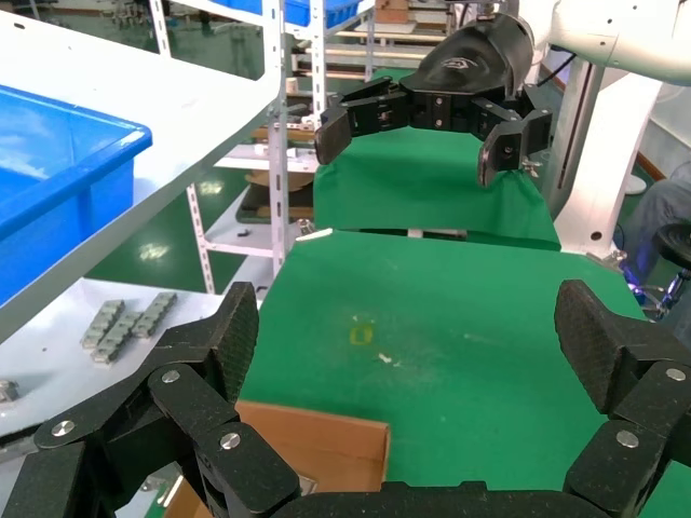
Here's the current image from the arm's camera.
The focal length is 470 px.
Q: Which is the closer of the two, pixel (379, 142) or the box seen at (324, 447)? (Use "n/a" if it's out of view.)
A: box seen at (324, 447)
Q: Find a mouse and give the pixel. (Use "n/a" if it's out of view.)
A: n/a
